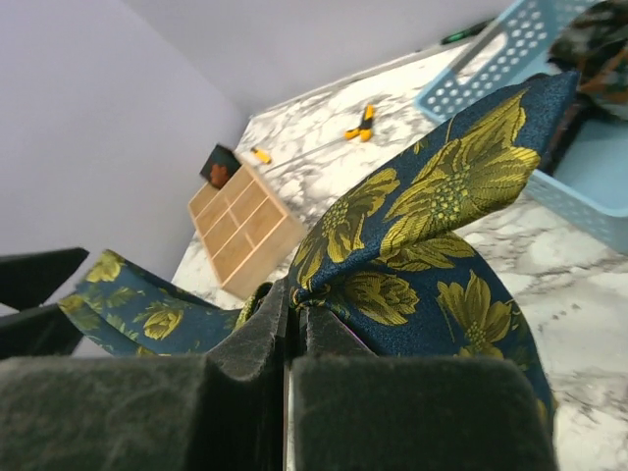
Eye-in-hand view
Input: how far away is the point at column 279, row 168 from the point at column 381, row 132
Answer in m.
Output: 0.236 m
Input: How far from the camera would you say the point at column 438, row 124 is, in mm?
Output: 464 mm
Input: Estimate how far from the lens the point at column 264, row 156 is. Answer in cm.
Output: 82.6 cm
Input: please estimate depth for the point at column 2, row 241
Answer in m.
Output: 0.650 m
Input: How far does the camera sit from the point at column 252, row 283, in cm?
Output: 62.7 cm
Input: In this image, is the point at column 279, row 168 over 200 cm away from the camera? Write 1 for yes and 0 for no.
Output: 0
